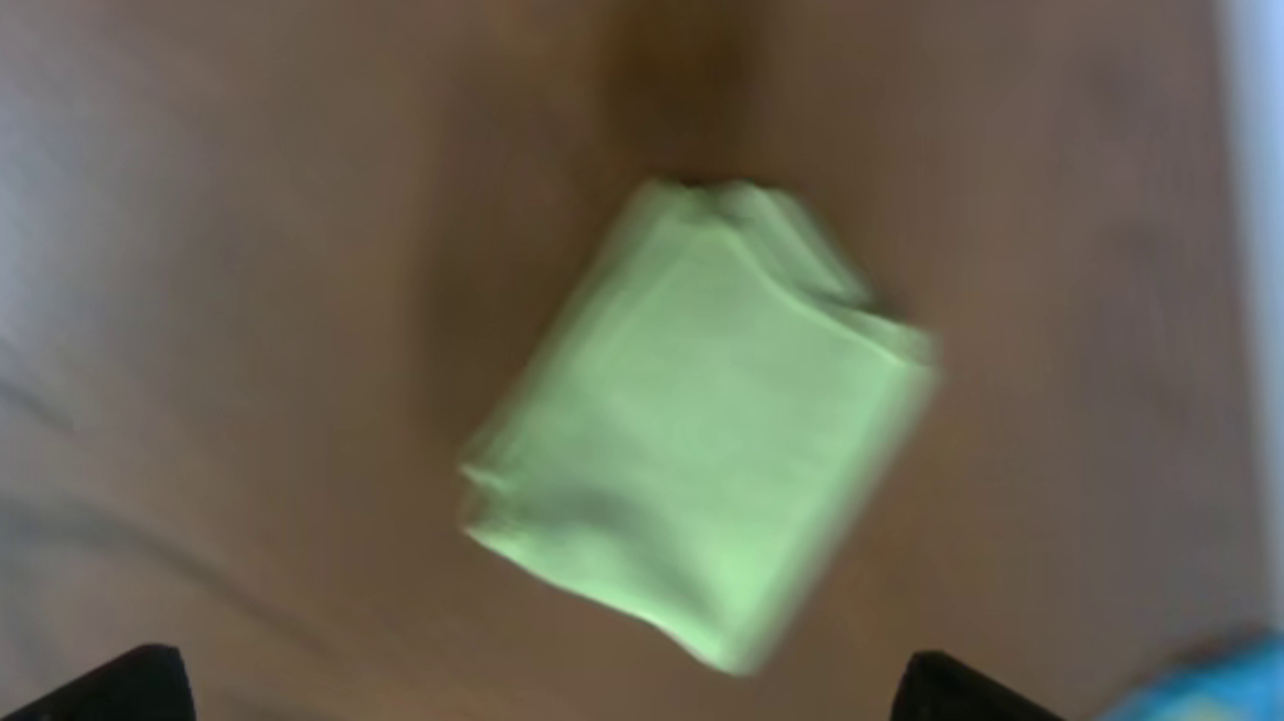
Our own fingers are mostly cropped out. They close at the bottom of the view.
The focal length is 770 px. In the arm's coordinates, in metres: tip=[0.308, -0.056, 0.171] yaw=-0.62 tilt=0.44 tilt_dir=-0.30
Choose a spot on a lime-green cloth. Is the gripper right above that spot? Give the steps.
Lime-green cloth: at (677, 459)
Spot straight below the gripper: (302, 352)
Offset right in the image ≈ 0.144 m
Offset up in the image ≈ -0.055 m
Image right, in the arm's axes = (cos(yaw), sin(yaw)) = (cos(-0.62), sin(-0.62)) = (0.814, -0.581)
Image up, in the arm's axes = (-sin(yaw), cos(yaw)) = (0.581, 0.814)
Move = offset right · image right + offset up · image up = 0.144 · (0.814, -0.581) + (-0.055) · (0.581, 0.814) = (0.085, -0.128) m
Goal = tip + move = (0.308, -0.056) + (0.085, -0.128) = (0.393, -0.184) m
Distance to move = √(0.085² + (-0.128)²) = 0.154 m
Lined up (within 0.02 m)? 0.154 ≥ 0.02, so no
